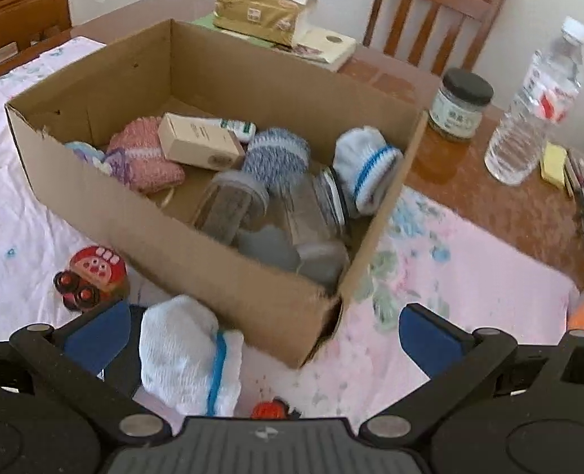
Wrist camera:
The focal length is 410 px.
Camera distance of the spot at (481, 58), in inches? From the lens, the spot at (481, 58) is about 44.3 inches away.
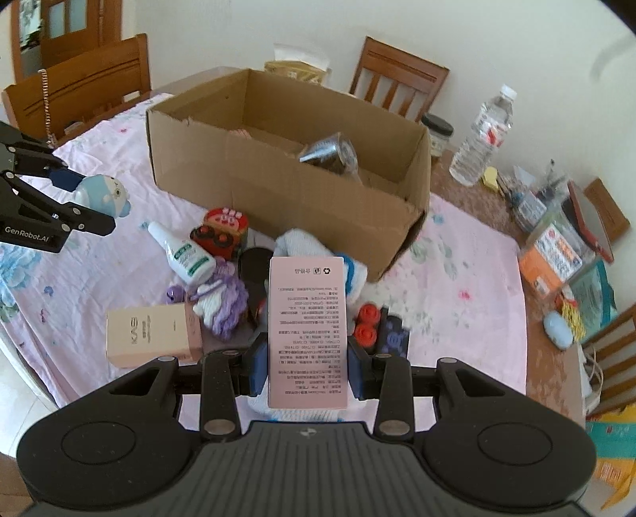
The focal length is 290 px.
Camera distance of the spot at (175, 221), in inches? From the lens, the spot at (175, 221) is about 11.6 inches away.
